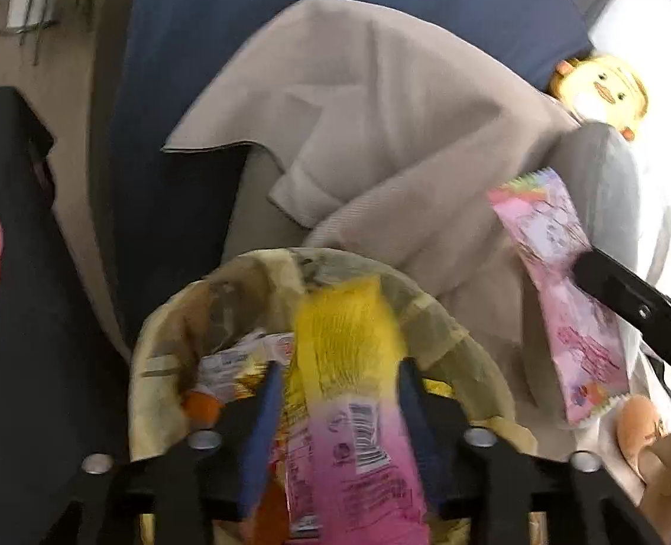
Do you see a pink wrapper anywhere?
Yes

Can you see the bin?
Yes

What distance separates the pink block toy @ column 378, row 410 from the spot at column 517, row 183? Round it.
I don't see the pink block toy anywhere in the frame.

